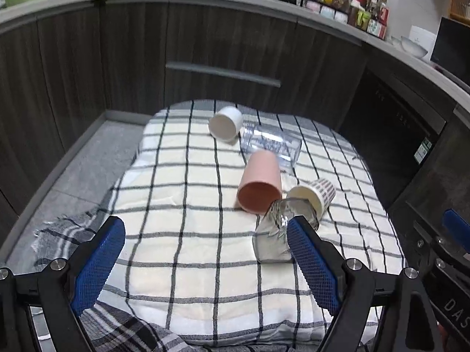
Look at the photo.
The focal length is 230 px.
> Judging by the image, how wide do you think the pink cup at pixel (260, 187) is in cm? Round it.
7
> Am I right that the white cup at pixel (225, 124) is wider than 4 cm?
yes
